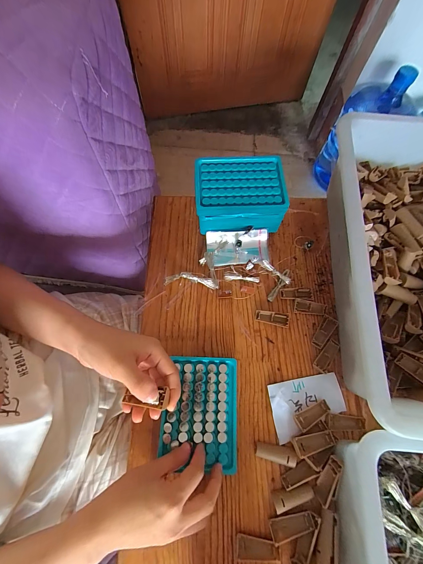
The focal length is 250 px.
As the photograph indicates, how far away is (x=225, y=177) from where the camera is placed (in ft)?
1.220

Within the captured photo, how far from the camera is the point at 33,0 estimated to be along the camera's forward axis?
23.0 cm

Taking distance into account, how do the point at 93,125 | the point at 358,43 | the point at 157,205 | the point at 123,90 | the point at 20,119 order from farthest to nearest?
the point at 358,43 > the point at 157,205 > the point at 123,90 > the point at 93,125 > the point at 20,119

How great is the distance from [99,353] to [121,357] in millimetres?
21

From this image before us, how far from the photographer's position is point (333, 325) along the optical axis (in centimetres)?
36.8

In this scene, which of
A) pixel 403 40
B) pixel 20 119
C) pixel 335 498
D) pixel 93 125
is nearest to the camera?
pixel 20 119

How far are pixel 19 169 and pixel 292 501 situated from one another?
1.583 feet

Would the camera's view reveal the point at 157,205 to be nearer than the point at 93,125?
No

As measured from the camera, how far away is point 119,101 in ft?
1.024

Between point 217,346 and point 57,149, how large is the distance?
299 millimetres

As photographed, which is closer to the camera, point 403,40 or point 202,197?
point 202,197

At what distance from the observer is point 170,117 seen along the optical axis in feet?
4.033

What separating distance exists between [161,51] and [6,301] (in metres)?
1.148

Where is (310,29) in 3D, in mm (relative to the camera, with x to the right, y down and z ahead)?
(371, -942, 933)

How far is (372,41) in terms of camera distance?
770mm

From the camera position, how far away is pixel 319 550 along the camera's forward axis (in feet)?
0.893

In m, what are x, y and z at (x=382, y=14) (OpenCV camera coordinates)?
(0.486, -0.758, 0.709)

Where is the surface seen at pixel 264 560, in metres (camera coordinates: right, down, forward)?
(0.058, 0.308, 0.277)

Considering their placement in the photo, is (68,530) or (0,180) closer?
(68,530)

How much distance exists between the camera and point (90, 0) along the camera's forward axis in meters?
0.244

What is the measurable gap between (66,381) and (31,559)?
160mm

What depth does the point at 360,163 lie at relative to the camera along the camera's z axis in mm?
400

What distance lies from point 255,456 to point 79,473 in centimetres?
22.7
